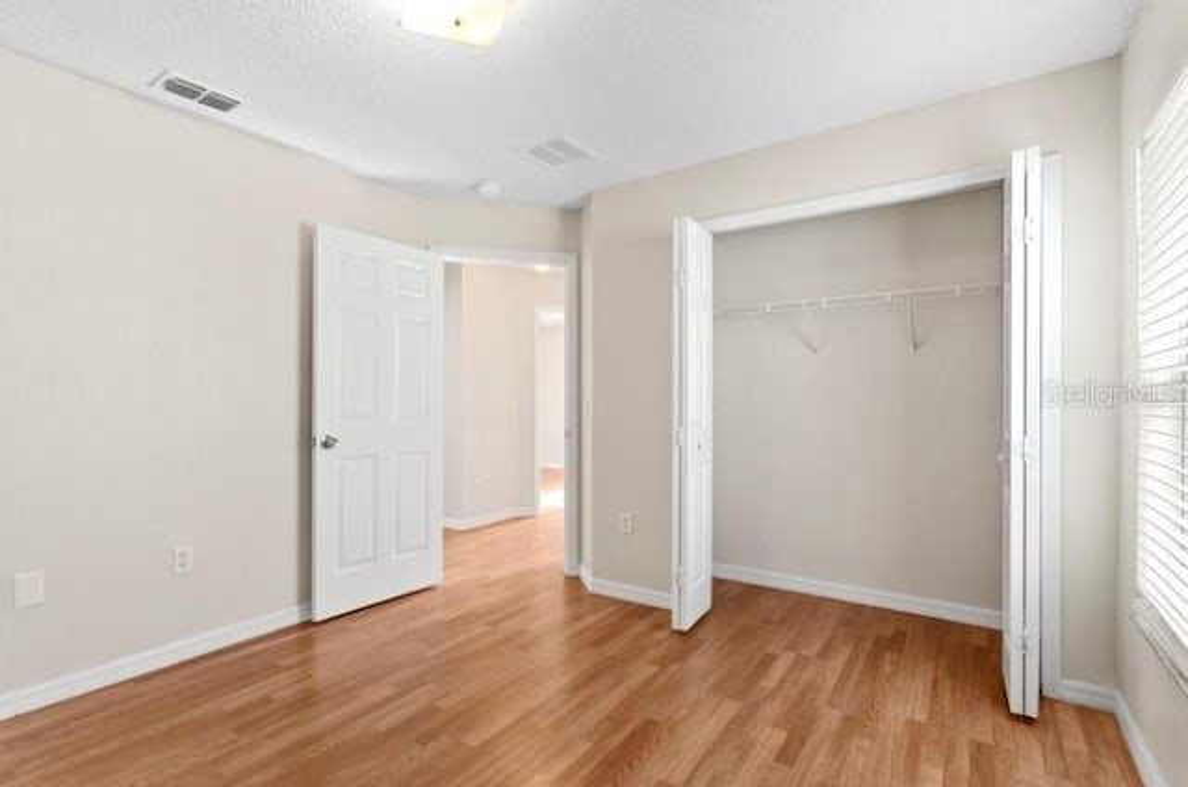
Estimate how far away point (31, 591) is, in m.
2.34
